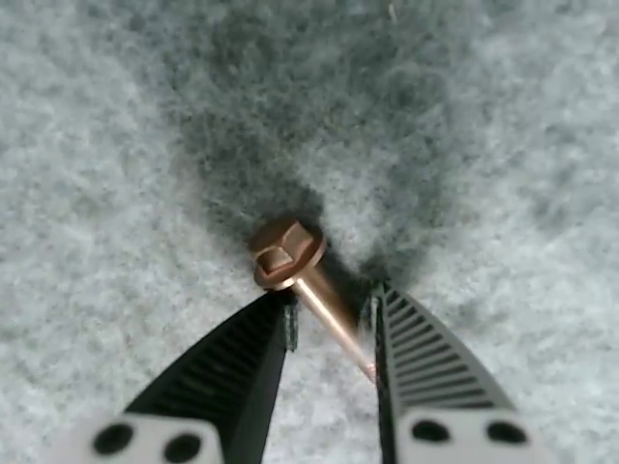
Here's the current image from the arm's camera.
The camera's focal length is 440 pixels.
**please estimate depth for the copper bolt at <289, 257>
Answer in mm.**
123 millimeters

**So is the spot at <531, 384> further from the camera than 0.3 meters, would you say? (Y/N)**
N

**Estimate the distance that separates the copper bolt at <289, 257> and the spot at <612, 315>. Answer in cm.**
11.8 centimeters

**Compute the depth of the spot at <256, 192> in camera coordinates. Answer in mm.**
137 millimeters

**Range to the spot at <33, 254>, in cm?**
14.2 centimeters

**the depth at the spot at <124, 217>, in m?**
0.137 meters

